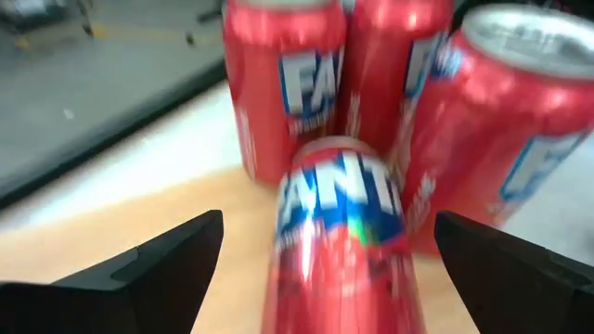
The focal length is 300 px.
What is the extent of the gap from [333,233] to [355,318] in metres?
0.031

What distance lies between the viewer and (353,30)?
6.33 inches

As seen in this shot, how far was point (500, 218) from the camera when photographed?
0.144 metres

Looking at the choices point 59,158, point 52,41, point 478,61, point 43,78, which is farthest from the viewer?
point 52,41

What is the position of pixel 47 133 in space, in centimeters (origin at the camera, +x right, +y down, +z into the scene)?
(-136.2, -19.9, 160.5)

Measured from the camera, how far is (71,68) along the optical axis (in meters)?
2.033

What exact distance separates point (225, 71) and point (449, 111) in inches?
12.83

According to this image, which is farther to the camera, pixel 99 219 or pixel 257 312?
pixel 99 219

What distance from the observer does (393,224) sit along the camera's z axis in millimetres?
126

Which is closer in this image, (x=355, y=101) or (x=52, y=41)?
(x=355, y=101)

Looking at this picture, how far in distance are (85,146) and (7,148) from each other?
70.08 inches

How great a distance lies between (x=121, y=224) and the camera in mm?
188

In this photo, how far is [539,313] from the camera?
6.5cm

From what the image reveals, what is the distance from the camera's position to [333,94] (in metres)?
0.167

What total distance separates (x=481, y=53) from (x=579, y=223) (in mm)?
245

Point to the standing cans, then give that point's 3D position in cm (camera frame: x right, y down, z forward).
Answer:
[277, 83], at (-1.1, -4.2, 14.7)

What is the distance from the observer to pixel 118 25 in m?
2.477

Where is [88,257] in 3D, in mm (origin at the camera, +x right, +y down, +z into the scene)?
(-122, 50, 171)
